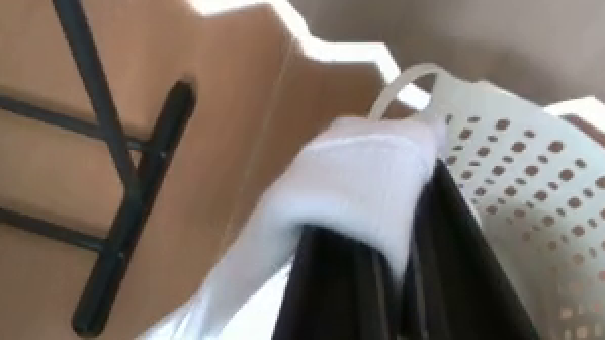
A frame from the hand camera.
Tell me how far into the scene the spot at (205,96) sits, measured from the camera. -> around 108.1 cm
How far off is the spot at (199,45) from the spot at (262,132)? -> around 19.0 cm
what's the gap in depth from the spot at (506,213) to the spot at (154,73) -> around 14.7 cm
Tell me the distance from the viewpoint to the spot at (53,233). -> around 95.2 cm
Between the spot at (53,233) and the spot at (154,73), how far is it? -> around 30.5 cm
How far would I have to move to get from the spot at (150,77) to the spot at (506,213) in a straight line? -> around 60.0 cm
